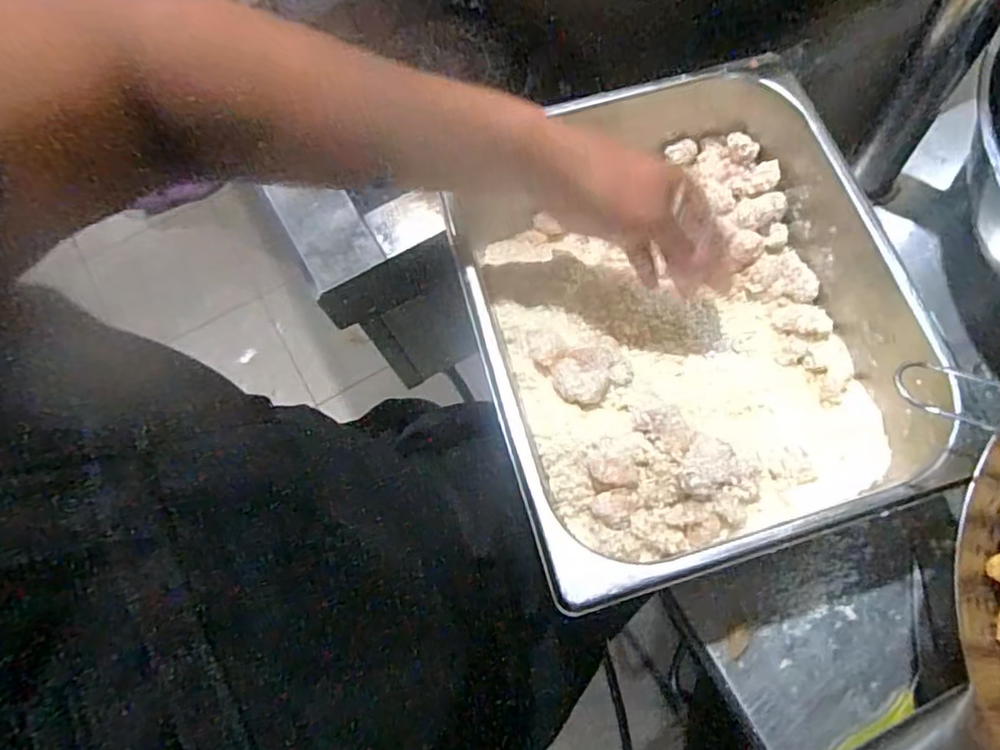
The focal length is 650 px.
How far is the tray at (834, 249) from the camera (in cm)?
43.7
